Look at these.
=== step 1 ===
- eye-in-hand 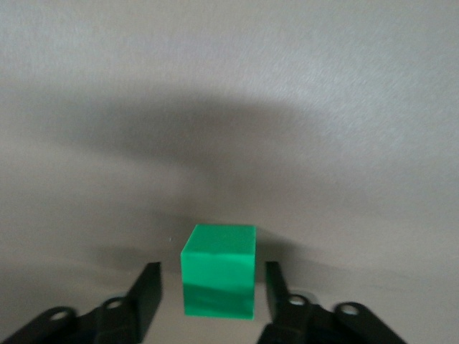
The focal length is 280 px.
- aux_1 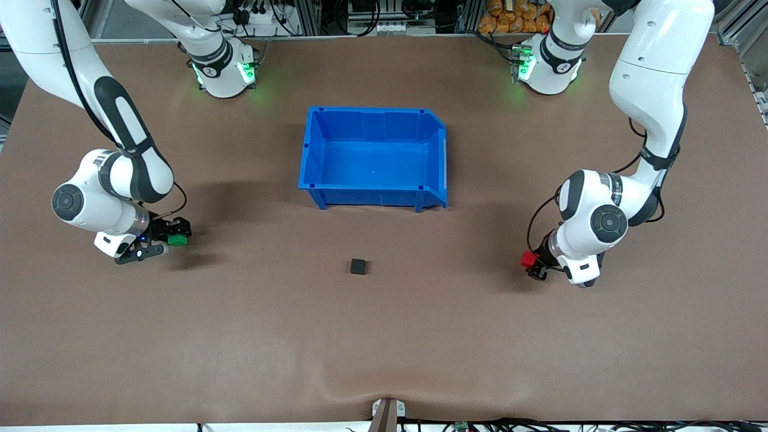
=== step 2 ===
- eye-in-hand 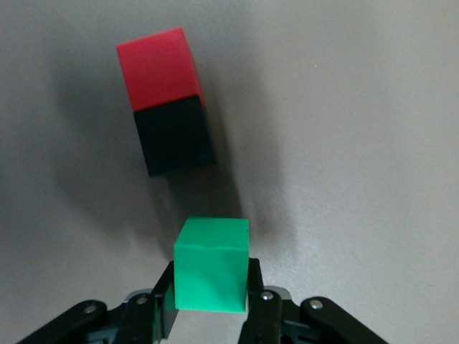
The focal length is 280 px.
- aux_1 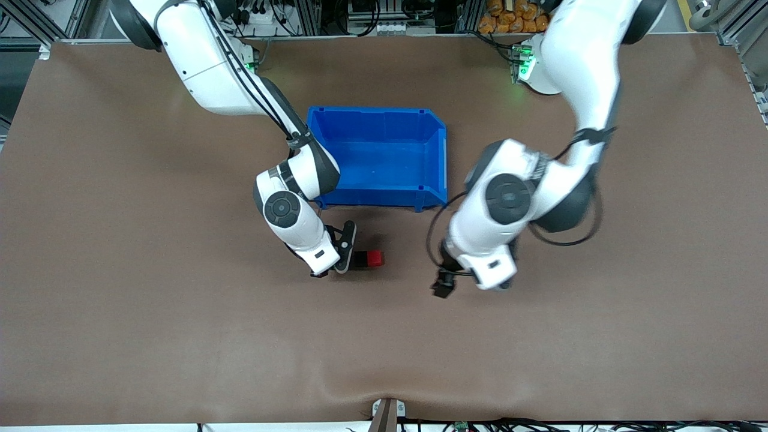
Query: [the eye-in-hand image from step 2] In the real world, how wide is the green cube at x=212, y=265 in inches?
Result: 1.3 in
